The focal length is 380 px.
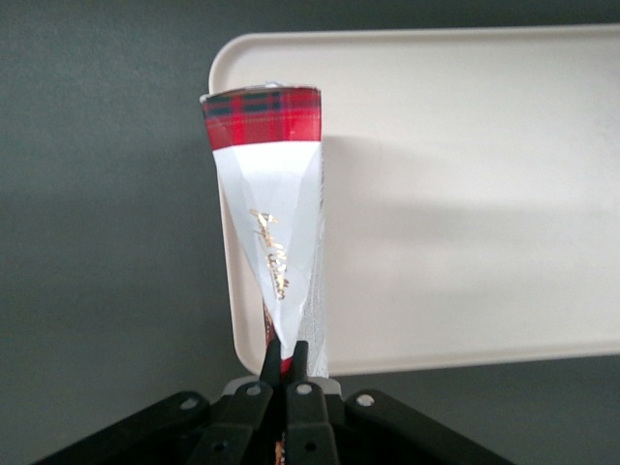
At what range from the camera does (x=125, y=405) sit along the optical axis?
0.325 meters

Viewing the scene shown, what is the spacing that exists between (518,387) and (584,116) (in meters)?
0.241

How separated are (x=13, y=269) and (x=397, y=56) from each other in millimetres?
335

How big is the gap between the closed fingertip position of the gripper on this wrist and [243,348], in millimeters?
163

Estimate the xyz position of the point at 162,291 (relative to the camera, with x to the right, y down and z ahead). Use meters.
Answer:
(-0.122, 0.043, 0.303)

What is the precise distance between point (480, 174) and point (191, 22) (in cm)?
24.2

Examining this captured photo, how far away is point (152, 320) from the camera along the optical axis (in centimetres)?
30.8

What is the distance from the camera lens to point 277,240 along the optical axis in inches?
5.78

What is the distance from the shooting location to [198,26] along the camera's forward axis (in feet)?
0.856

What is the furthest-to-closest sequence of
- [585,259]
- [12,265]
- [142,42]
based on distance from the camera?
[585,259] > [12,265] > [142,42]

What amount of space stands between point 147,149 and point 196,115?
0.145 feet

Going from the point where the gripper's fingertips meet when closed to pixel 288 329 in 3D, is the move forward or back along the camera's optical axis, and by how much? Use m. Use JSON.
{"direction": "back", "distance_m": 0.018}

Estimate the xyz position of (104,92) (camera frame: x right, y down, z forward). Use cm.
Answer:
(-14.9, -10.4, 26.6)

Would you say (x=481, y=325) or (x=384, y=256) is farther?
(x=481, y=325)

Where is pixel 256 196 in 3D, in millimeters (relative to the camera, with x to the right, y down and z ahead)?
(-22, -16, 147)

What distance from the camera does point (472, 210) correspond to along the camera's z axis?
11.96 inches

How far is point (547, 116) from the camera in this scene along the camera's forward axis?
290 mm

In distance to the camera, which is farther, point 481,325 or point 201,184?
point 481,325

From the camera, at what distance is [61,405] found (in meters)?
0.321

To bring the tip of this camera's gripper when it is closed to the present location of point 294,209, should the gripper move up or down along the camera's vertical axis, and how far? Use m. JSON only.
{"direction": "up", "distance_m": 0.063}

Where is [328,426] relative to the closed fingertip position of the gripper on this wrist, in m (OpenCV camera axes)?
(0.016, -0.006, -0.072)

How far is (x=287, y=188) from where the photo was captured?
148mm

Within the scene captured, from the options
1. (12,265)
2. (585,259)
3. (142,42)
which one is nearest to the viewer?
(142,42)

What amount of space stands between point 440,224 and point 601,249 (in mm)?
145

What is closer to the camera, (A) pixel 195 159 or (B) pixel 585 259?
(A) pixel 195 159

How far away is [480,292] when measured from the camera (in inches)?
12.60

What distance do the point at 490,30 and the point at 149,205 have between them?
0.285 m
